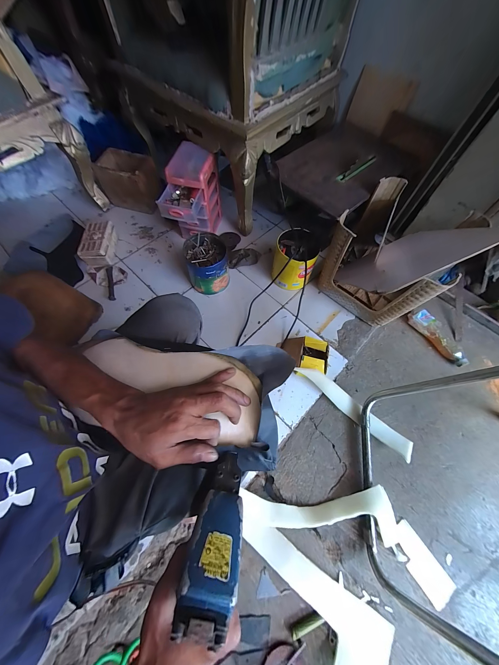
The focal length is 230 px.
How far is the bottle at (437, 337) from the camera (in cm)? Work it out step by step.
Edges: (412, 312), (466, 364)
Physical size ≈ 26.2 cm
Size in the image = √((466 - 412)² + (364 - 312)²) = 75 px
Depth = focal length · physical size / size in the image = 230 · 26.2 / 75 = 80.3 cm
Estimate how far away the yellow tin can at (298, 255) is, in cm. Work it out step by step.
Edges: (295, 228), (295, 290)
Physical size ≈ 22.8 cm
Size in the image = 290 - 228 = 62 px
Depth = focal length · physical size / size in the image = 230 · 22.8 / 62 = 84.6 cm
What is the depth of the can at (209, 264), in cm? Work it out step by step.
Edges: (206, 232), (206, 295)
Physical size ≈ 22.4 cm
Size in the image = 295 - 232 = 63 px
Depth = focal length · physical size / size in the image = 230 · 22.4 / 63 = 81.8 cm
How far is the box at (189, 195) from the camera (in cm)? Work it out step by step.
Edges: (183, 141), (192, 234)
Physical size ≈ 34.9 cm
Size in the image = √((192 - 183)² + (234 - 141)²) = 93 px
Depth = focal length · physical size / size in the image = 230 · 34.9 / 93 = 86.3 cm
